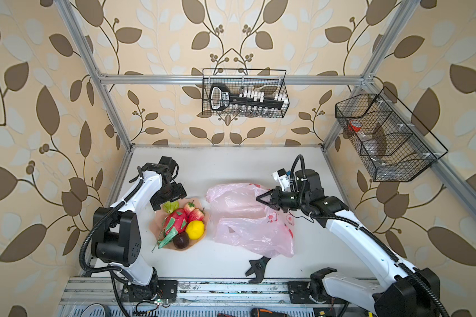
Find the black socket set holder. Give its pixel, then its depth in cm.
(221, 98), 85.5 cm
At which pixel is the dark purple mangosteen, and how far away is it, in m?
(181, 240), 0.784 m
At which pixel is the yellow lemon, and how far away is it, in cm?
(195, 230), 82.6 cm
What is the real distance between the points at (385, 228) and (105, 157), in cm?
128.9
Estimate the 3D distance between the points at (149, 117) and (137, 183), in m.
0.63
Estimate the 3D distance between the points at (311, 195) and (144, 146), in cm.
96.1
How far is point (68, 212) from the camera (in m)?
0.77
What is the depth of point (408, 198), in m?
0.74
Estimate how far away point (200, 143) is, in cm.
125.6
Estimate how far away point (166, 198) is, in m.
0.78
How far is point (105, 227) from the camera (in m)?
0.49
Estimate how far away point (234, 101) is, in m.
0.86
